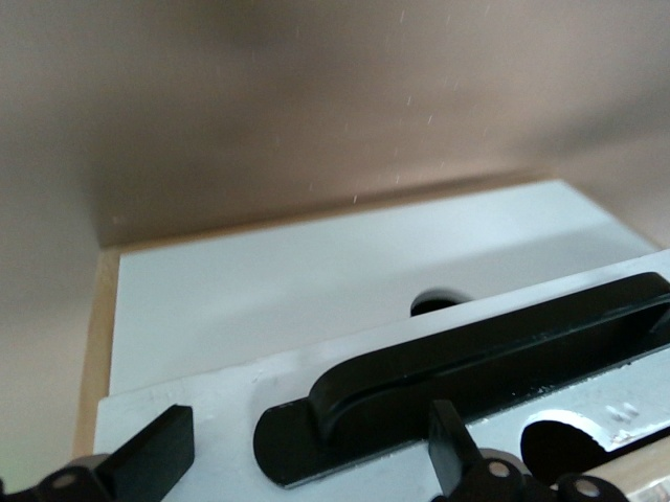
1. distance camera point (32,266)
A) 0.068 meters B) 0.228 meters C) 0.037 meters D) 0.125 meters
B
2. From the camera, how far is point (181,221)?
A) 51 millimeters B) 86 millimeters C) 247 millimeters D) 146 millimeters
C
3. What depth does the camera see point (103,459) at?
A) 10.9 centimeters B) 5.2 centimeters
A
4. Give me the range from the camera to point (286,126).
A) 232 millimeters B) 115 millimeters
A
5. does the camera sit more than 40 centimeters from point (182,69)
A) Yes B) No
B
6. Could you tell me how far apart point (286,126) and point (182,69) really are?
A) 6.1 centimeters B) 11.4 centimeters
A
